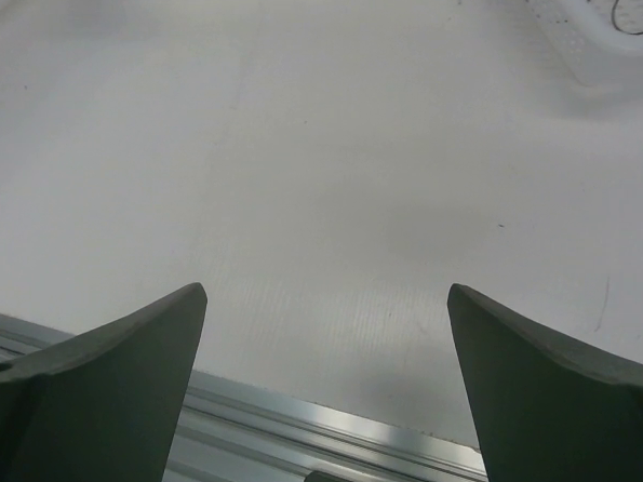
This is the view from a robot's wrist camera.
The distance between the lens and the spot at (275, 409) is 36.3 centimeters.
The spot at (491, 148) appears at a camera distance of 37.6 centimeters.
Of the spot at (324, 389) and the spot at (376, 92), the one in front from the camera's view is the spot at (324, 389).
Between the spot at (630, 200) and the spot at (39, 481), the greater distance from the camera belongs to the spot at (630, 200).
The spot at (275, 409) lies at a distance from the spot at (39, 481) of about 31.1 centimeters.
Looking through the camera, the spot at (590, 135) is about 35.9 centimeters away.
